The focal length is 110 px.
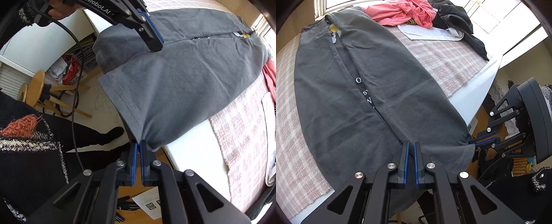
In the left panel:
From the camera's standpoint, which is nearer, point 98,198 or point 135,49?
point 98,198

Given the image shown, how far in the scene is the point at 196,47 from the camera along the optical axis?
12.3cm

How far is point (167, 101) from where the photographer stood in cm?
12.4

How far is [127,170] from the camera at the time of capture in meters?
0.072

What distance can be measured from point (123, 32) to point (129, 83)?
11.7 centimetres

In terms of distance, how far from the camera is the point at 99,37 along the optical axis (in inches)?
6.11

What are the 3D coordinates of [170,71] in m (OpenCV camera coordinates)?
(0.042, -0.057, 0.127)

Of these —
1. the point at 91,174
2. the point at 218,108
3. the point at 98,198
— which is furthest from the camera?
the point at 218,108

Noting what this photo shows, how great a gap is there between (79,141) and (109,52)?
1.501 ft

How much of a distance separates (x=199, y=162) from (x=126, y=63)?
16.0 centimetres

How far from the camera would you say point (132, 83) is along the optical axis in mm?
117

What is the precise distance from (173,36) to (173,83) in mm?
87

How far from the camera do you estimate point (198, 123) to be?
0.381 ft

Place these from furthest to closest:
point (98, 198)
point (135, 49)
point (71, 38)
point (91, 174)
1. point (71, 38)
2. point (135, 49)
3. point (91, 174)
4. point (98, 198)

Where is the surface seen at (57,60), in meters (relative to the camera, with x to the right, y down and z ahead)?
(-0.728, -0.492, 0.654)

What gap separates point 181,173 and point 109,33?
231 millimetres

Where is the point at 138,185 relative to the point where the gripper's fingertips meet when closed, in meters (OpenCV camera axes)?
(0.000, 0.364, 0.382)

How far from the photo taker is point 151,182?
0.065 metres

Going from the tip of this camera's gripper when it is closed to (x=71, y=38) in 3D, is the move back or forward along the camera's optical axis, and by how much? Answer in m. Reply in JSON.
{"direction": "forward", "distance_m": 0.371}

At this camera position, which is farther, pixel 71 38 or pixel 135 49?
pixel 71 38

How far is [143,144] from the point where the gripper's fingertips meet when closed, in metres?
0.025

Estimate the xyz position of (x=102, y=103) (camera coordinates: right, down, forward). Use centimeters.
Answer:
(-36.7, -11.3, 102.0)

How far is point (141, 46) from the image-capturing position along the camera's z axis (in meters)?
0.133

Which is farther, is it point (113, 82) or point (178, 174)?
point (113, 82)

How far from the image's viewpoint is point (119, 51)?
14.0 cm

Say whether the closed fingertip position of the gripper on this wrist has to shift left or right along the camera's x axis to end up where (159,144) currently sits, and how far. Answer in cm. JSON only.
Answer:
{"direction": "right", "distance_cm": 2.4}
